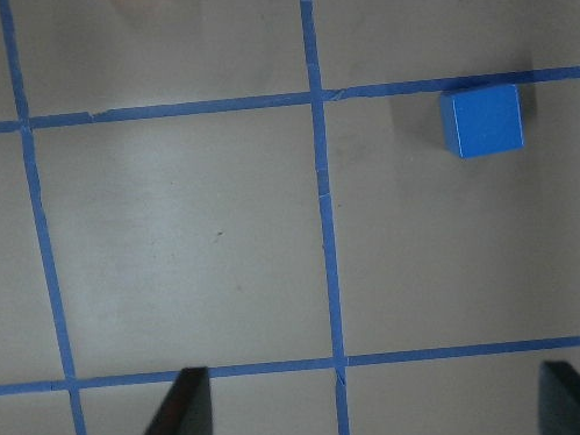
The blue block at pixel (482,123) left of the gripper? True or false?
false

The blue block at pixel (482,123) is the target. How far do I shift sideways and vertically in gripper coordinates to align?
right 10.1 centimetres, up 7.3 centimetres

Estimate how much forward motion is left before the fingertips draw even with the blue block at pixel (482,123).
25.5 centimetres

